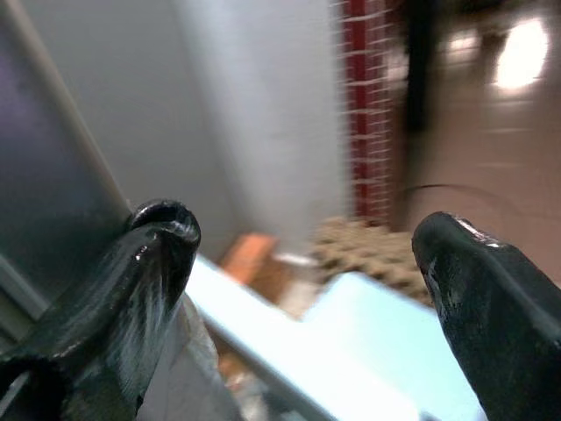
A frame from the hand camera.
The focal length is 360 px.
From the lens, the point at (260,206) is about 0.920 m away.
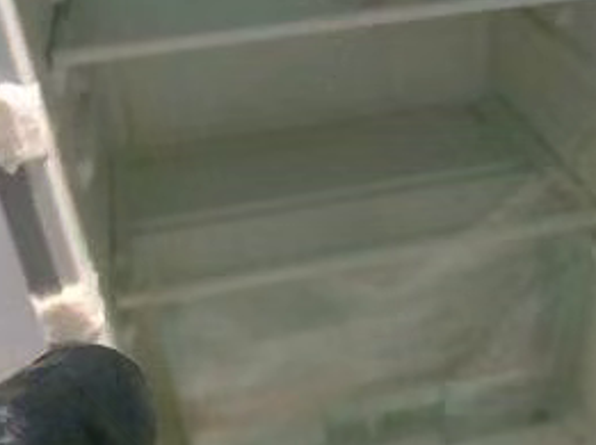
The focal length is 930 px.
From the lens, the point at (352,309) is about 0.720 m away.
